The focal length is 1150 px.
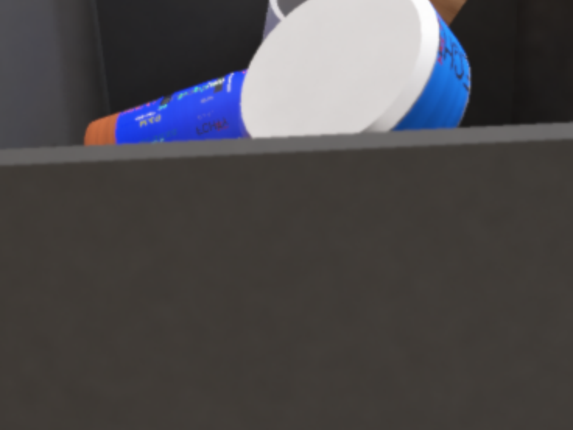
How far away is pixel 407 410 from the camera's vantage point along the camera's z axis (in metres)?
0.335

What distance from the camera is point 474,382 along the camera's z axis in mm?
331

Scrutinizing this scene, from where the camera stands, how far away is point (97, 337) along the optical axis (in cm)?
32.1

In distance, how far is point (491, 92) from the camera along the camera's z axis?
27.17 inches

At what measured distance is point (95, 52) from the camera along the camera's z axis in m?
0.651

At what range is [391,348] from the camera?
1.063ft

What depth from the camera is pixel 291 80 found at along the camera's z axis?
428 millimetres

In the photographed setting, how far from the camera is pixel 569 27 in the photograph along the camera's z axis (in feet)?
1.778
